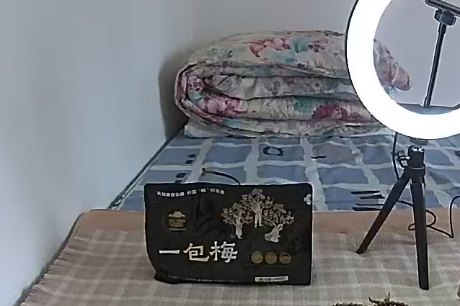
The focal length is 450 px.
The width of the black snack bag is 14.1 cm.
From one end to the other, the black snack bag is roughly 23.2 cm.
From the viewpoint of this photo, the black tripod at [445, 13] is 49.6 cm away.
